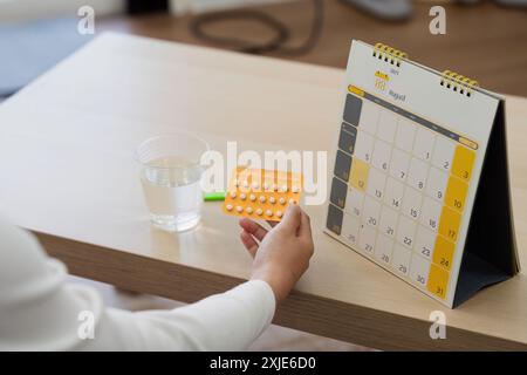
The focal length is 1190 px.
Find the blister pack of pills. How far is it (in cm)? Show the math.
Location: (261, 193)
Edge pixels: (225, 197), (301, 189)
Span in the image = sqrt((301 - 225)^2 + (197 - 189)^2) = 76 px
Real span ≈ 7.5 cm
Distance from the camera = focal length * real span / span in the image = 1190 * 7.5 / 76 = 117.4 cm
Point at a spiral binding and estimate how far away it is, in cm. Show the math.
Location: (458, 82)
Edge pixels: (442, 76), (472, 88)
Span in the image = sqrt((472 - 442)^2 + (88 - 76)^2) = 32 px
Real span ≈ 2.7 cm
Distance from the camera = focal length * real span / span in the image = 1190 * 2.7 / 32 = 100.4 cm
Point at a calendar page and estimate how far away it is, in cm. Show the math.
Location: (408, 168)
Edge pixels: (401, 62), (417, 287)
Span in the image = sqrt((417 - 401)^2 + (287 - 62)^2) = 226 px
Real span ≈ 19.9 cm
Distance from the camera = focal length * real span / span in the image = 1190 * 19.9 / 226 = 104.8 cm
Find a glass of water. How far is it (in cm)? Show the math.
Location: (172, 179)
Edge pixels: (170, 134), (175, 231)
Span in the image = sqrt((175 - 170)^2 + (231 - 134)^2) = 97 px
Real span ≈ 9.3 cm
Distance from the camera = focal length * real span / span in the image = 1190 * 9.3 / 97 = 114.1 cm
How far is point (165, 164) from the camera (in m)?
1.170
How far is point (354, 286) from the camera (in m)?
1.070
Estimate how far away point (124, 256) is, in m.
1.112
